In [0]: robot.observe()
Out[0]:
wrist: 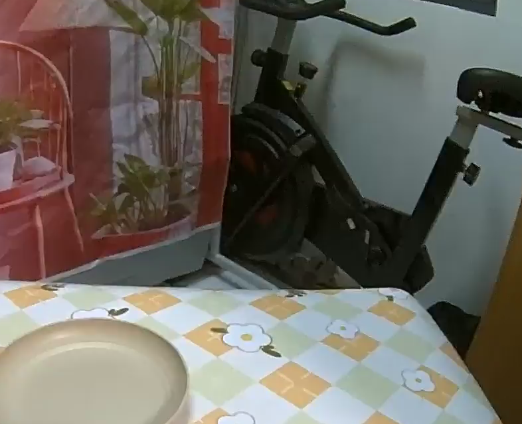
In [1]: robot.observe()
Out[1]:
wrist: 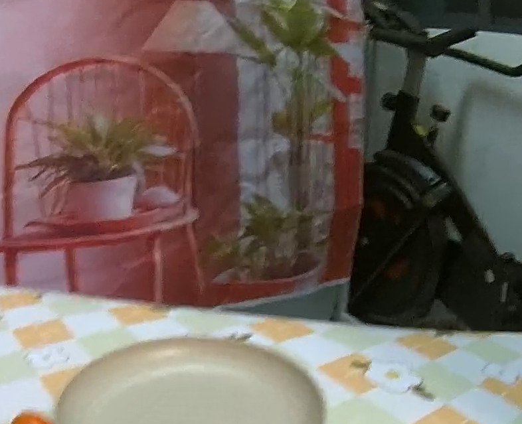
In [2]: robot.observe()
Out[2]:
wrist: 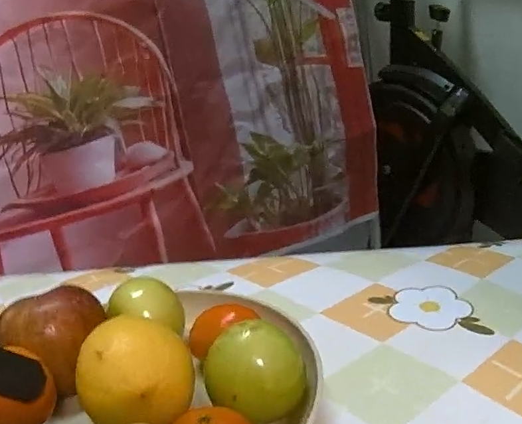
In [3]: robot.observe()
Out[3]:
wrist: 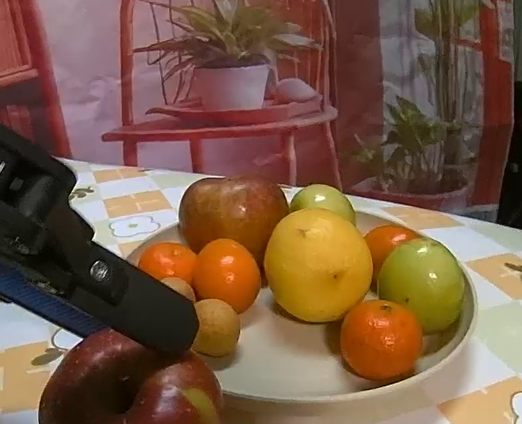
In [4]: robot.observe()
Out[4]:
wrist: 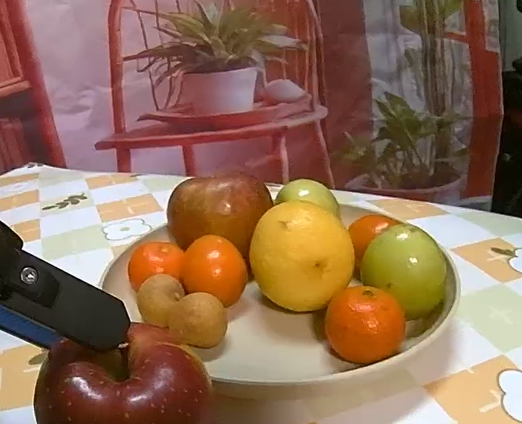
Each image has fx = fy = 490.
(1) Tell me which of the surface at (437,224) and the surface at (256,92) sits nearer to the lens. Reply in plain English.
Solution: Going with the surface at (437,224).
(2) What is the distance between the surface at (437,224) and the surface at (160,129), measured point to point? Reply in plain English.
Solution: 64.8 centimeters
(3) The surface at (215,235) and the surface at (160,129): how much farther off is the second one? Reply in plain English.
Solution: Estimated 64.6 centimeters.
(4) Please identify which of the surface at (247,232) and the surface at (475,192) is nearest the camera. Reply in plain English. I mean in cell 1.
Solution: The surface at (247,232) is closer.
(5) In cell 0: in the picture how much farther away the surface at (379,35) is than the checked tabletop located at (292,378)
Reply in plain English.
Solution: 92.0 centimeters, approximately.
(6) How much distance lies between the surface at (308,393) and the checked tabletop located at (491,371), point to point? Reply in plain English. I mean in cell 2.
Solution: About 10.7 centimeters apart.
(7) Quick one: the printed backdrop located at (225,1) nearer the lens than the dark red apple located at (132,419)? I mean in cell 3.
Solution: Nope
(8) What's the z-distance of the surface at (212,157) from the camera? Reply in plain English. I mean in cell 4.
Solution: The camera is 97.1 centimeters from the surface at (212,157).
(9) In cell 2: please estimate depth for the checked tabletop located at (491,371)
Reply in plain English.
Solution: Close to 23.3 centimeters.
